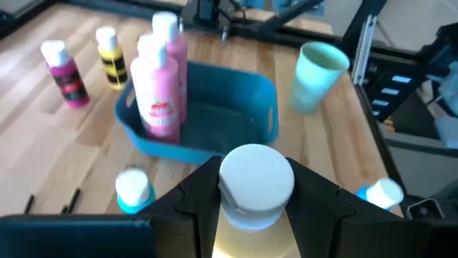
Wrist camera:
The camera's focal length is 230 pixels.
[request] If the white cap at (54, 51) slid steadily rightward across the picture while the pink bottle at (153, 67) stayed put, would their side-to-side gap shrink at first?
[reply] yes
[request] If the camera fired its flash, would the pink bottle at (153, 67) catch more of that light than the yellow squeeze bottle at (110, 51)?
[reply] yes
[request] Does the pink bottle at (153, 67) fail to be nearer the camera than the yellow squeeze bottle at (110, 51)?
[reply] no
